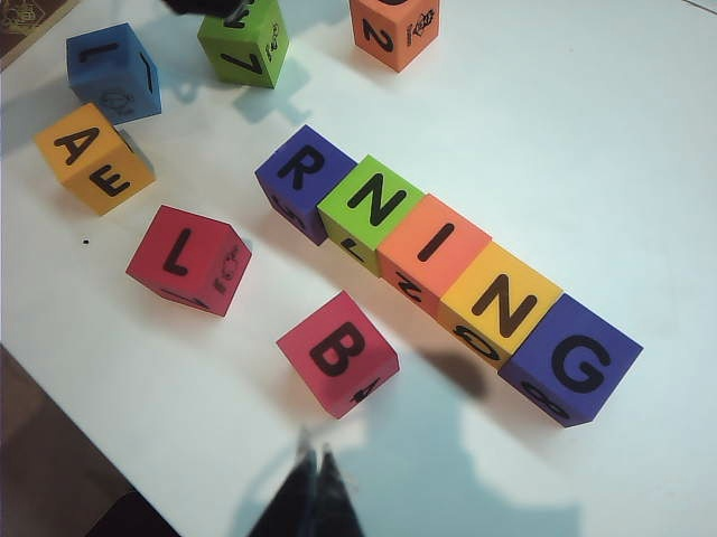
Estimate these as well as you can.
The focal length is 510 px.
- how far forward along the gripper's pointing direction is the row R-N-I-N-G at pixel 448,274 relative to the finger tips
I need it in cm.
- 19.4 centimetres
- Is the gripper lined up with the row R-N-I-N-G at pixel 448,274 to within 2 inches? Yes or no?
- No
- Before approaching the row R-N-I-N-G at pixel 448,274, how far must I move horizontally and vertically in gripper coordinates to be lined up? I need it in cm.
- 5.5 centimetres right, 8.0 centimetres down
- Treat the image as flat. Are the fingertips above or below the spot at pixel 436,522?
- Above
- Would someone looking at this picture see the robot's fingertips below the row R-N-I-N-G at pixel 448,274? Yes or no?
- Yes
